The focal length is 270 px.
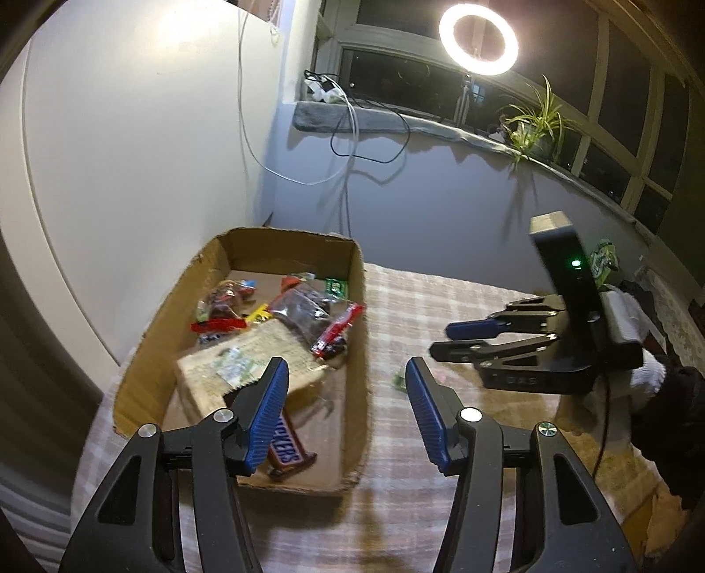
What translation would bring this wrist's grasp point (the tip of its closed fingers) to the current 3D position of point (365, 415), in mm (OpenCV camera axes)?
(12, 43, 24)

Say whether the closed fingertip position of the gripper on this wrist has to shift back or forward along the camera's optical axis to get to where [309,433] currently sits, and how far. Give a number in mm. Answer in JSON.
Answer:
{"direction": "forward", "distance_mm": 57}

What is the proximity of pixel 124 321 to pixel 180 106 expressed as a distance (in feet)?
0.82

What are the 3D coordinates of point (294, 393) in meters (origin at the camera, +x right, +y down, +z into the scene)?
(-0.037, 0.073, 0.180)

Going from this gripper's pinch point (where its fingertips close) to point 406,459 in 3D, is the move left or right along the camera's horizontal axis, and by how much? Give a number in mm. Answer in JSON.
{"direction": "right", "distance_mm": 48}

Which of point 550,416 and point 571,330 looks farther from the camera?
point 550,416

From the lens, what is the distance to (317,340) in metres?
0.21

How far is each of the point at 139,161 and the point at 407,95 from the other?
1.30m

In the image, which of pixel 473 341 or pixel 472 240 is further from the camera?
pixel 472 240

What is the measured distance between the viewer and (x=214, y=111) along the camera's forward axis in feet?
0.98

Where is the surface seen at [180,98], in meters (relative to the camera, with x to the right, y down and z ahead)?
(-0.194, -0.223, 0.213)

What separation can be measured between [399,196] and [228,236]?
519 mm

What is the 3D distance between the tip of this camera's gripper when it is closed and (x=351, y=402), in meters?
0.08

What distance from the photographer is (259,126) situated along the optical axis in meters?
0.48

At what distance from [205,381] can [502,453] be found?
178 mm

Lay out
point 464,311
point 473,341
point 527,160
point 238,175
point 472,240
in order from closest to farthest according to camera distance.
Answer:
point 473,341, point 464,311, point 238,175, point 527,160, point 472,240

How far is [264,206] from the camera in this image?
634 mm

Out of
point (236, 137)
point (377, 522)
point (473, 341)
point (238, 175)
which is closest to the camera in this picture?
point (377, 522)

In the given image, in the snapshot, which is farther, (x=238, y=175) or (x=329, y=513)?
(x=238, y=175)

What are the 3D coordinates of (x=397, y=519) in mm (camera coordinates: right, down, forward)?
(36, 166, 142)

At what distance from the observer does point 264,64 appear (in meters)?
0.39

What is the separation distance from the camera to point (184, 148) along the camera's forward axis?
262 mm

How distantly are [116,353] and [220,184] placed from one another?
306mm

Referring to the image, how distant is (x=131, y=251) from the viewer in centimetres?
20.8

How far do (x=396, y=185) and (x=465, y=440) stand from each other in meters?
0.69

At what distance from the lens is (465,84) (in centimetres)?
60.0

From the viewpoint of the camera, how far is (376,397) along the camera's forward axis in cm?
22.5
